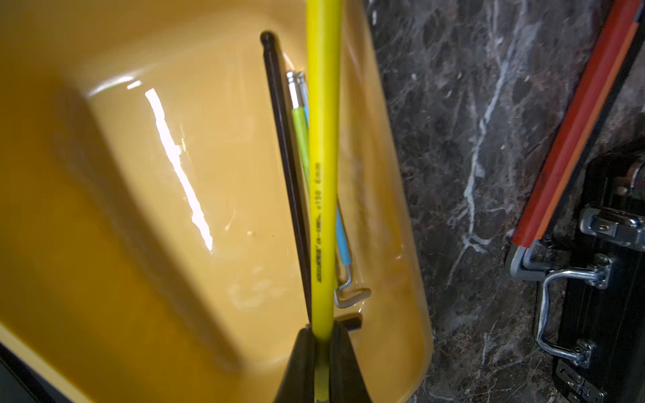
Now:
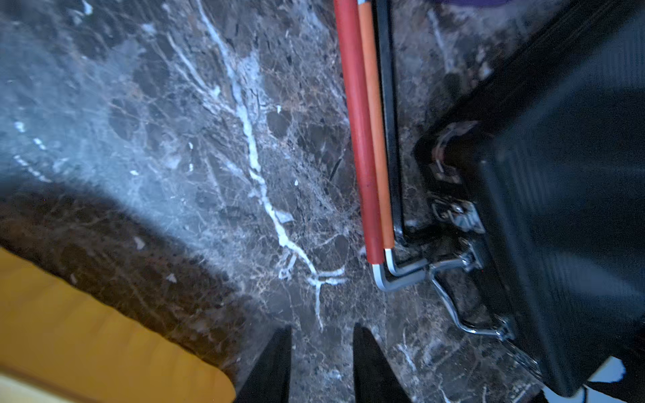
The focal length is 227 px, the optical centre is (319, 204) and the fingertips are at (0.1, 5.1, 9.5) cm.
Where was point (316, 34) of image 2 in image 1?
[582, 31]
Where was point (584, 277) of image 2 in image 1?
out of view
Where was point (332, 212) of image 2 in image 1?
[509, 187]
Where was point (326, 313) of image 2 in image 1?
[457, 274]
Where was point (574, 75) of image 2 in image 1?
out of view
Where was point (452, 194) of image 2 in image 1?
[629, 209]
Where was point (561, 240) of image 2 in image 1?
out of view
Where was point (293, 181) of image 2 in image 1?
[501, 145]
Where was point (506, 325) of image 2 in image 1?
[589, 353]
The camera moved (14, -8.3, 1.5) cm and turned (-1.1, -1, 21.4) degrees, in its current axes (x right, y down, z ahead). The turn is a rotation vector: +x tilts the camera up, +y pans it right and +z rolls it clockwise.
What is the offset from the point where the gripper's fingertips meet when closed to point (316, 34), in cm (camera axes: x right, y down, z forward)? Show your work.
Same point in image 1: (582, 31)
Lens distortion: small
Without the rotation = (582, 31) rotated by (1.1, 1, -21.4) degrees = (511, -68)
Parallax in x = 511 - 316 = 195 px
Pixels from centre = 511 - 319 = 192 px
Depth = (focal length · move right - pixels from centre · move ahead) / parallax = (227 · 14 - 192 · 1.5) / 195 = (3178 - 288) / 195 = 2890 / 195 = 14.8 cm
Right of the camera ≈ -0.2 cm
Down from the camera ≈ -10.4 cm
Offset = (right, down, depth) - fingertips = (-0.2, -10.4, 14.8) - (0.1, 5.1, 9.5) = (-0.3, -15.5, 5.3) cm
Would closing now pinch that exact spot? no
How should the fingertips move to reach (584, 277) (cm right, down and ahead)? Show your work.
Same point in image 1: out of view, so can't triangulate
Depth by eye ≈ 17.9 cm
Right of the camera ≈ 21.0 cm
Down from the camera ≈ 5.4 cm
Offset = (right, down, depth) - fingertips = (21.0, 5.4, 17.9) - (0.1, 5.1, 9.5) = (20.9, 0.3, 8.4) cm
Would closing now pinch that exact spot? no
